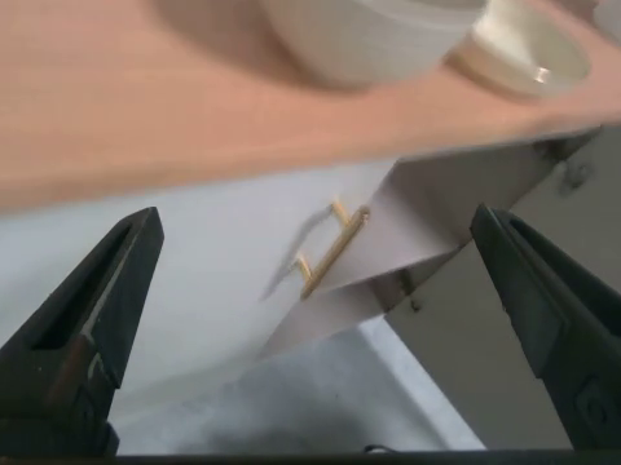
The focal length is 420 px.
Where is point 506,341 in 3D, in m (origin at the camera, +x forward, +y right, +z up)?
(0.767, 0.350, -0.196)

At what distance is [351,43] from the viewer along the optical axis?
22.7 centimetres

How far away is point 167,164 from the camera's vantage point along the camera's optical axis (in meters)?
0.17

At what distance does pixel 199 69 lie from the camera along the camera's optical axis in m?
0.22

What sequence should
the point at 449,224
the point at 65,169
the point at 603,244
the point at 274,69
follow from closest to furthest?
1. the point at 65,169
2. the point at 274,69
3. the point at 603,244
4. the point at 449,224

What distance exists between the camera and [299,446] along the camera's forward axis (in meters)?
0.89

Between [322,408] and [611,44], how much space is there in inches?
32.44

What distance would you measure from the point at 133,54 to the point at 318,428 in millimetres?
881

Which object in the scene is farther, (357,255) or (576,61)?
(357,255)

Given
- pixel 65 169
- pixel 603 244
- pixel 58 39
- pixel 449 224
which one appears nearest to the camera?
pixel 65 169

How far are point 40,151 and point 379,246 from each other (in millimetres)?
607

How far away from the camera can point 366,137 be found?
235mm

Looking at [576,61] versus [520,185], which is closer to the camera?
[576,61]

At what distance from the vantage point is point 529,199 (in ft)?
2.15

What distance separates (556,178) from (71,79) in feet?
2.06

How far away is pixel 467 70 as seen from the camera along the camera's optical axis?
35.1 cm

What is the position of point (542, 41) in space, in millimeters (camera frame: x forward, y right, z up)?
(422, 226, 187)

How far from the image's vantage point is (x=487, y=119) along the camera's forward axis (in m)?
0.30

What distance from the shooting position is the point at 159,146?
17.5cm

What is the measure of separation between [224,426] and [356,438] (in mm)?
297

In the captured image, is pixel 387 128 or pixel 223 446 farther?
pixel 223 446

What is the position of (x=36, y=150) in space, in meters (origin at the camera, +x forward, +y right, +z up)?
(0.152, -0.103, 0.031)

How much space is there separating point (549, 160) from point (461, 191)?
165 millimetres
